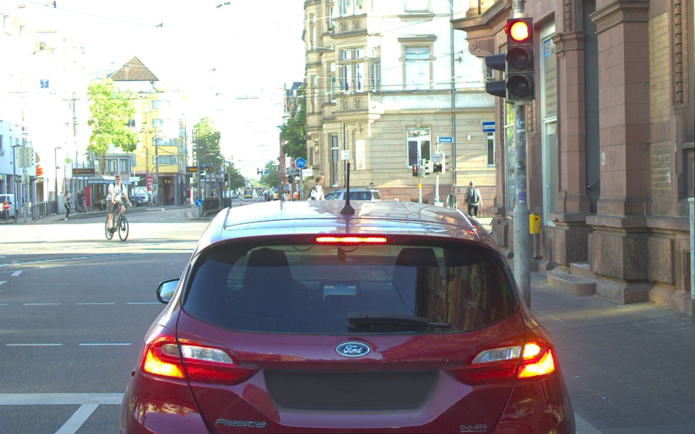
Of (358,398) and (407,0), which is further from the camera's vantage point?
(407,0)

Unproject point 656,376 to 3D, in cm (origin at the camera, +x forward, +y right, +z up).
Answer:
(952, 239, -125)

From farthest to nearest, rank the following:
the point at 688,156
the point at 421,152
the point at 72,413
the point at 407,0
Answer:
the point at 421,152 > the point at 407,0 > the point at 688,156 > the point at 72,413

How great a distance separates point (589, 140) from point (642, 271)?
10.9 ft

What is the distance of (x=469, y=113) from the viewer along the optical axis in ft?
205

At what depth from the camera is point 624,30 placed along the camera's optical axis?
14862mm

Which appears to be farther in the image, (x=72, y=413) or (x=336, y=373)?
(x=72, y=413)

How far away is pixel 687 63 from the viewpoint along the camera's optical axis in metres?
13.6

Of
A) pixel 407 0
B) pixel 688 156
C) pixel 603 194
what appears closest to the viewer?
pixel 688 156

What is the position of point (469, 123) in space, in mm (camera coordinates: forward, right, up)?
(62359, 6243, 4431)

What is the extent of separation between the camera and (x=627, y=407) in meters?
8.25

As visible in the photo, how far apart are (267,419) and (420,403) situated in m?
0.52

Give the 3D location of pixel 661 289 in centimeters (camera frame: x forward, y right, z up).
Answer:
(1447, 369, -89)

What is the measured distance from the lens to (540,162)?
65.1 ft

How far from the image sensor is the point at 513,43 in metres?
23.5

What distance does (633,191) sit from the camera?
14668 mm

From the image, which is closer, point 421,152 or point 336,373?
point 336,373

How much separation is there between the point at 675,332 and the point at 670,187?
2488 mm

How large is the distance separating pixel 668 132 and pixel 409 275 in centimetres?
1064

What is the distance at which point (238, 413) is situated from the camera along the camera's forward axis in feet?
13.7

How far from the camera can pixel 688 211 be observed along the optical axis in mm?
13606

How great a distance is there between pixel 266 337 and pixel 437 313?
0.62 m

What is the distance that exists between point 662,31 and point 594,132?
119 inches
